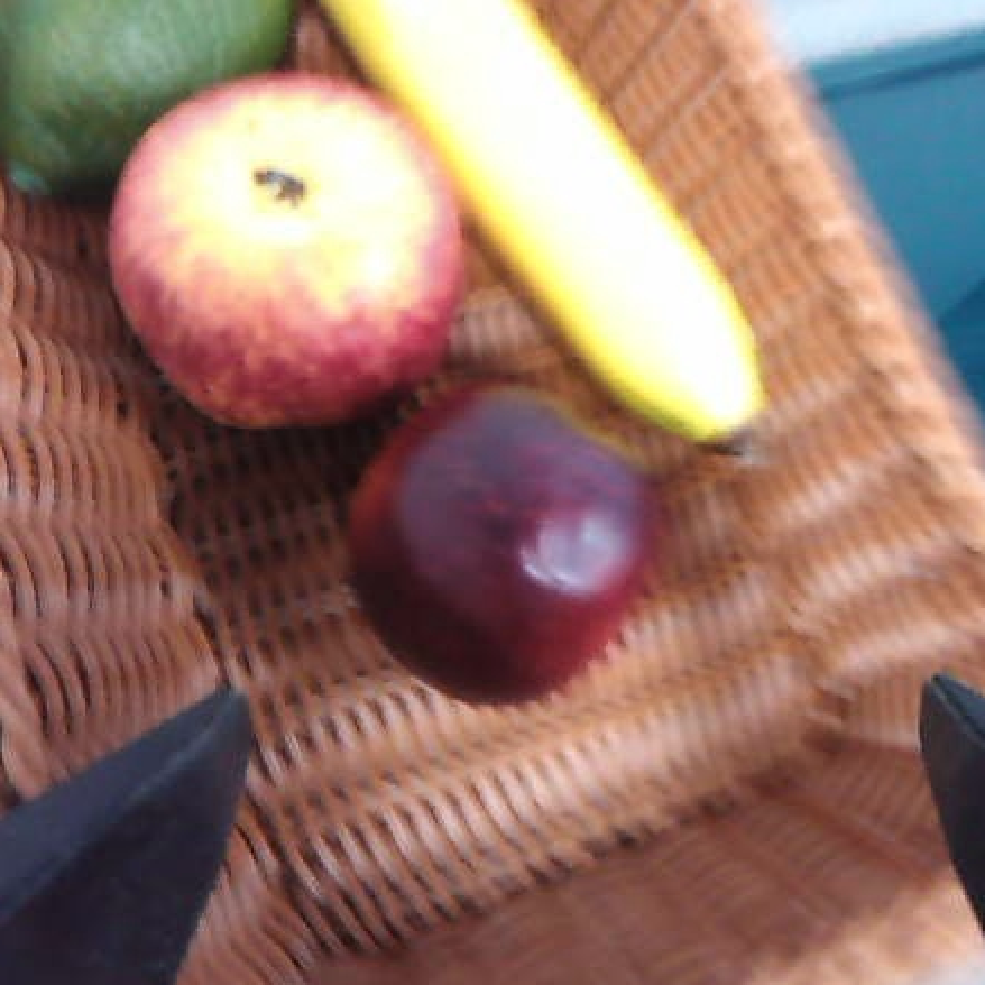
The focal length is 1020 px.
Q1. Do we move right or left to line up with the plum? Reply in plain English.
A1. left

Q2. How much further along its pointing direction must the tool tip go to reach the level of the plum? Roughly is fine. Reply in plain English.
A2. Approx. 63 mm.

